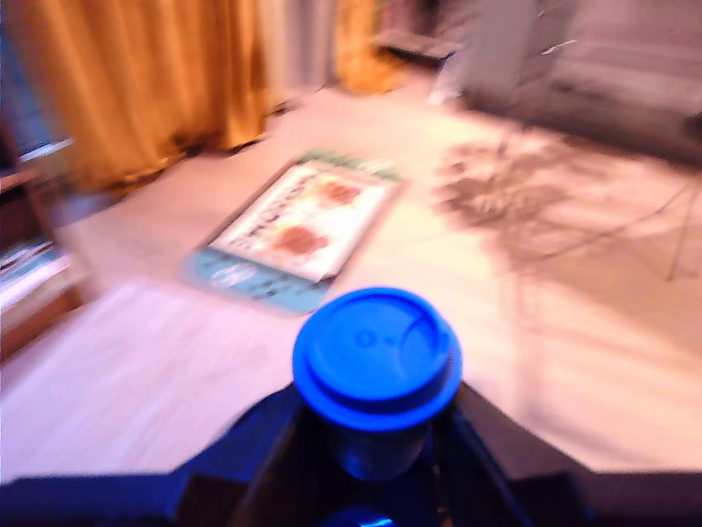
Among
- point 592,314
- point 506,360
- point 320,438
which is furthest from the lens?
point 592,314

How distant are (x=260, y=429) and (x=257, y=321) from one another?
0.254m

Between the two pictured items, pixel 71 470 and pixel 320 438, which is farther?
pixel 71 470

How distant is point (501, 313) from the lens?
0.362 meters

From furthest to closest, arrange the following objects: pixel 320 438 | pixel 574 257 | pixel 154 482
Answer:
1. pixel 574 257
2. pixel 320 438
3. pixel 154 482

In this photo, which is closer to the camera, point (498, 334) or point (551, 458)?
point (551, 458)

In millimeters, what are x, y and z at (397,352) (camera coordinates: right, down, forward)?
(8, 16, 93)

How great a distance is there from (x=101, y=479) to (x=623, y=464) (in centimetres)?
29.6

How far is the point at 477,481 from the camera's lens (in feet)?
0.277

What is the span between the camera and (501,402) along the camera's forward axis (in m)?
0.303

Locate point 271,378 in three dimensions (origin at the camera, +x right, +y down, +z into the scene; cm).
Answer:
(-5.1, 6.8, 30.6)

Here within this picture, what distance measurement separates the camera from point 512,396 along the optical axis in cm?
30.7

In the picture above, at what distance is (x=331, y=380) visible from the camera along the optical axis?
88 millimetres

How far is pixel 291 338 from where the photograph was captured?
0.330 m

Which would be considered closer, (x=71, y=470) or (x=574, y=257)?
(x=71, y=470)

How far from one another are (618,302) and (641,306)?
0.053 feet

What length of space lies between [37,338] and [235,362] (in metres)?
0.130

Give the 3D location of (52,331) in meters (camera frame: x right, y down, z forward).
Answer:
(-0.198, 0.042, 0.326)

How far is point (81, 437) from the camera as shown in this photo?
0.271 metres

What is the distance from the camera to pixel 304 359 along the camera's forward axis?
0.097 m

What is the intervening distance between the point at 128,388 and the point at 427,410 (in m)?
0.258

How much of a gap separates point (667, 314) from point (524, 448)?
351 millimetres

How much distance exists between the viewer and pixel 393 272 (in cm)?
39.2
